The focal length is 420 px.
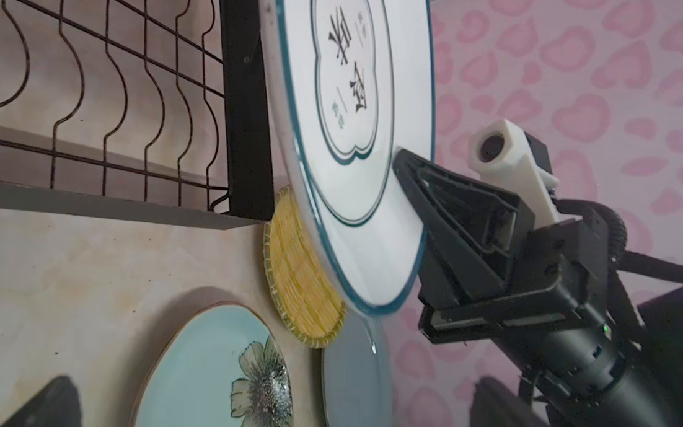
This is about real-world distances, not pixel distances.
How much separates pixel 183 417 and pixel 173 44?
0.301m

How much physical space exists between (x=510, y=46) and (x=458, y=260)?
0.636m

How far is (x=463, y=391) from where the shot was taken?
73.8 centimetres

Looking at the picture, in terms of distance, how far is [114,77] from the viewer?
0.296 meters

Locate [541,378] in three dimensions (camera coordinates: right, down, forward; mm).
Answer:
(106, 83, 263)

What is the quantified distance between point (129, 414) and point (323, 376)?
25.8 cm

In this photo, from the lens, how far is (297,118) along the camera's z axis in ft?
0.363

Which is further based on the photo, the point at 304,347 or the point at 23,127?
the point at 304,347

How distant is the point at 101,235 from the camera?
27.4cm

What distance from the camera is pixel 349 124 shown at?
17.9 cm

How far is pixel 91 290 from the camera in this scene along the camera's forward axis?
264 mm

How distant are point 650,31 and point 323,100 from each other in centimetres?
73.4

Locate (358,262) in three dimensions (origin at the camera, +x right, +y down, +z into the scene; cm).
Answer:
(0.4, 1.6, 16.2)

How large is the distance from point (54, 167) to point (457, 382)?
2.218 ft

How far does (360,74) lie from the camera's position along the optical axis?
0.192 m

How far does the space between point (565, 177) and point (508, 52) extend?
21.9cm

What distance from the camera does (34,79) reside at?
23.7 centimetres

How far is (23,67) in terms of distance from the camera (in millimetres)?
231

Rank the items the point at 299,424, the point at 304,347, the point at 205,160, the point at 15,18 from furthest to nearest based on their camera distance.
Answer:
the point at 304,347
the point at 299,424
the point at 205,160
the point at 15,18

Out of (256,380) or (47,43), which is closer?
(47,43)

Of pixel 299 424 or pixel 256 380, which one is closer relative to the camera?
pixel 256 380

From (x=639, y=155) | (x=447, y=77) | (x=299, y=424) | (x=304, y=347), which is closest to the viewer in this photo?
(x=299, y=424)

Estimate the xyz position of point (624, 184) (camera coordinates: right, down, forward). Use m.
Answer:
(0.401, -0.046, 0.687)
